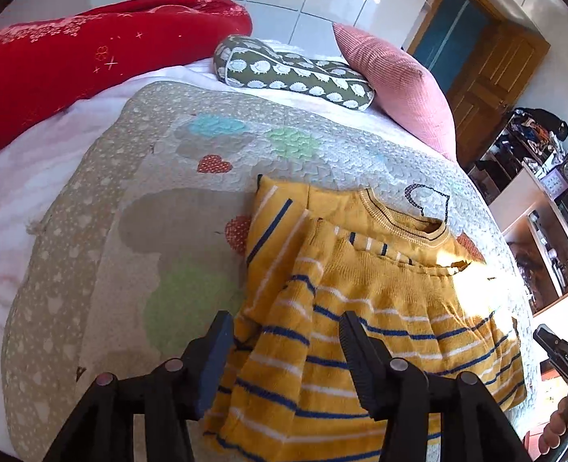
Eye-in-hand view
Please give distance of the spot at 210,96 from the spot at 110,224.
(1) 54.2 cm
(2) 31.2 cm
2
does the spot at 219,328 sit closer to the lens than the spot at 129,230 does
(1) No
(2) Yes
2
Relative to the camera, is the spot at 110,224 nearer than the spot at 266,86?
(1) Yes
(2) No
1
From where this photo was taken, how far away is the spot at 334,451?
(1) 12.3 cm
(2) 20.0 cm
1
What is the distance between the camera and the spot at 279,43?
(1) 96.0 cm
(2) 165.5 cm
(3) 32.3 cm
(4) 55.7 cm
1
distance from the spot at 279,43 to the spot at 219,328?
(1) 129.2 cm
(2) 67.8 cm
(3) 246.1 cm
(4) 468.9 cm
1
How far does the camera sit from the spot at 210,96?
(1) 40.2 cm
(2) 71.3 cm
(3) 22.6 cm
1
